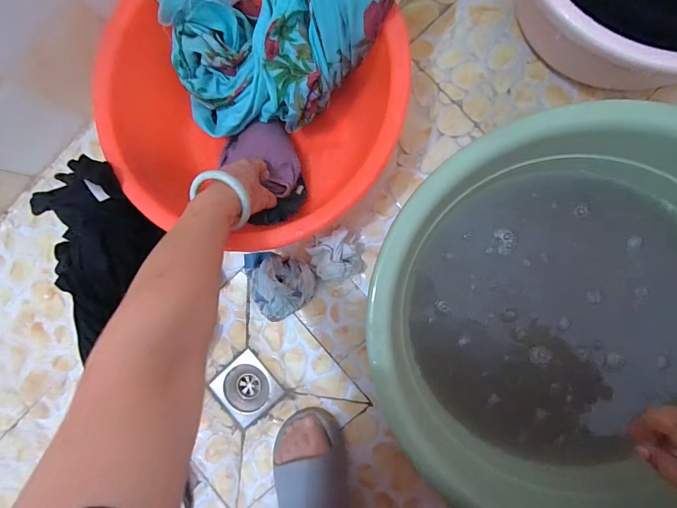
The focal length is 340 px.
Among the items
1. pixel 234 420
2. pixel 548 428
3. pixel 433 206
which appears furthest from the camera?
pixel 234 420

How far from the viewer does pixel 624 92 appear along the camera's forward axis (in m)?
0.470

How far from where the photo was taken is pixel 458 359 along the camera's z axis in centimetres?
43.8

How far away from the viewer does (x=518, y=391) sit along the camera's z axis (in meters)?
0.432

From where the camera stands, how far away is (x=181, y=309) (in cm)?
26.5

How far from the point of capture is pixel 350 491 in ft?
1.686

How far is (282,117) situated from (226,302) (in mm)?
304

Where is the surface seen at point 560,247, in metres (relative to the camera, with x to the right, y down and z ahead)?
(0.272, -0.008, 0.423)

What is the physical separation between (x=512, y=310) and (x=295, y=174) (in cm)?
34.5

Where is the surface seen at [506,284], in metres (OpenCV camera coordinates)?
(0.210, 0.038, 0.433)

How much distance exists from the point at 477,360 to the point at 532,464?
0.133 m

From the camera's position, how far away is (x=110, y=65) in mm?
440

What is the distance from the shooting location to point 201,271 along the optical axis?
11.71 inches

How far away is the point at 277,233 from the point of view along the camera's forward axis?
0.416 m

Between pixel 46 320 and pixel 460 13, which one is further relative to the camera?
pixel 46 320

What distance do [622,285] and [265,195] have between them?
45.5 cm

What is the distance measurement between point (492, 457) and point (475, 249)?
24.8 cm

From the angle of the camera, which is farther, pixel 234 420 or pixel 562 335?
pixel 234 420

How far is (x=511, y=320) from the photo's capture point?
43.2 cm

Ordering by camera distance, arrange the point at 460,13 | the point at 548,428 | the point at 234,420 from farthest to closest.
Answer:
the point at 234,420 > the point at 460,13 > the point at 548,428

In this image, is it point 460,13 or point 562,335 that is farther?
point 460,13

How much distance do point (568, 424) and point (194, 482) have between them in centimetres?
55.7

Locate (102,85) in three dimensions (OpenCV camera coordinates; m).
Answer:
(-0.301, -0.214, 0.439)
